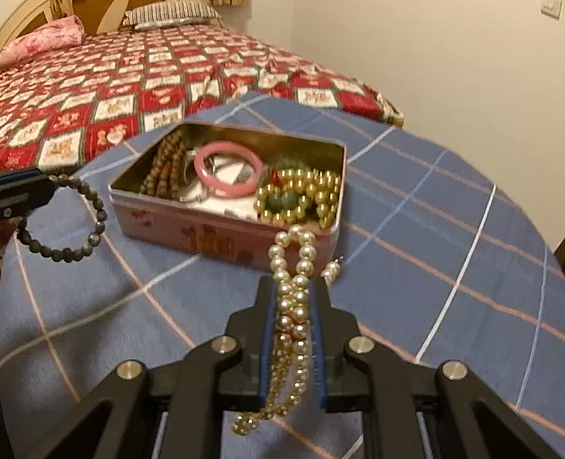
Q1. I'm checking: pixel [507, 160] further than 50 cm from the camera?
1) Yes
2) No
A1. 1)

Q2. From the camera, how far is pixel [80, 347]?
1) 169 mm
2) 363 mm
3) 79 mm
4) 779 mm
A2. 1)

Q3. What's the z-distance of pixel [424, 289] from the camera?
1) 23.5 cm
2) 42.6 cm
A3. 1)

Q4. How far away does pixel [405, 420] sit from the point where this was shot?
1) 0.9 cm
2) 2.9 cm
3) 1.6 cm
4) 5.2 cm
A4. 4)

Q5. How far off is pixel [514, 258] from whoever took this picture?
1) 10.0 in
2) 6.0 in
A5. 1)

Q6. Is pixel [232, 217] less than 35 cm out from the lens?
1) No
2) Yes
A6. 2)

